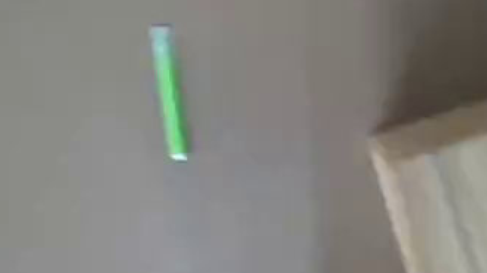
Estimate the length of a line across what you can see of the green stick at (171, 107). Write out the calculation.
Physical size ≈ 13.5 cm
Edges: (160, 26), (179, 161)
Apparent size = √((179 - 160)² + (161 - 26)²) = 136 px
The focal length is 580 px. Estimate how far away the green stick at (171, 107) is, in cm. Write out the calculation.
Distance from the camera = focal length × physical size / apparent size = 580 × 13.5 / 136 = 57.6 cm
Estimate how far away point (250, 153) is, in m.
0.590
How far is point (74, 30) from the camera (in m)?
0.570
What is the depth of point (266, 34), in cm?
56.8
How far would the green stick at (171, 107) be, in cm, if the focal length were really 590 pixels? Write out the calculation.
Distance from the camera = focal length × physical size / apparent size = 590 × 13.5 / 136 = 58.6 cm
